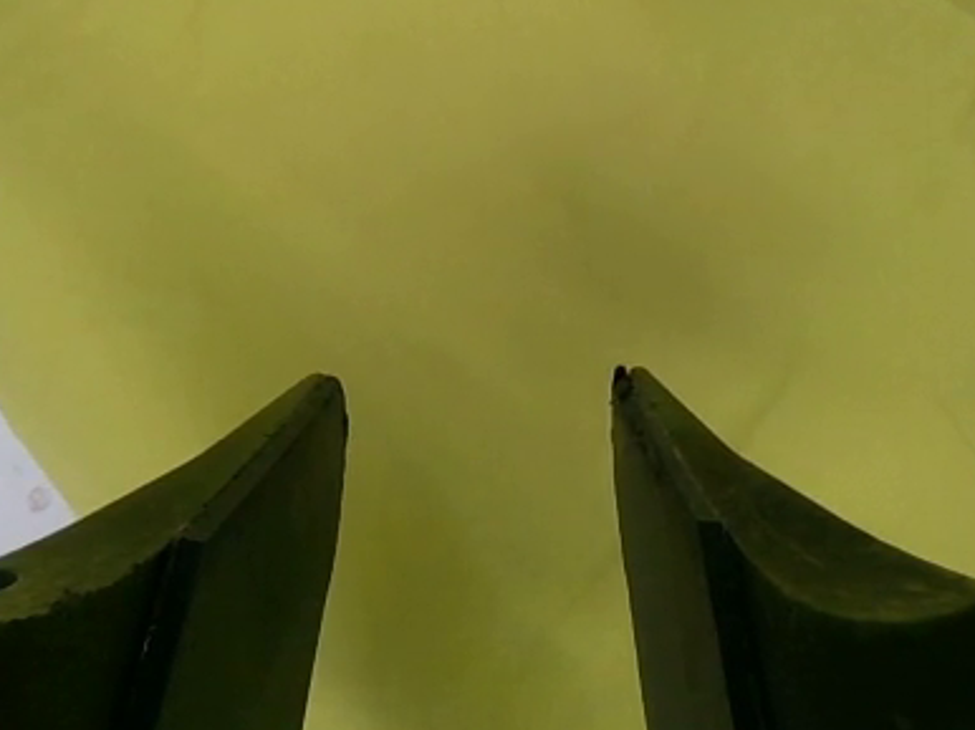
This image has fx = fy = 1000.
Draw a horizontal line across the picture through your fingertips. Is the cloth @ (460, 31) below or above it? above
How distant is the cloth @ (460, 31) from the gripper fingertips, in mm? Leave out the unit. 100
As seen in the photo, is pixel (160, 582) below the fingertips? yes
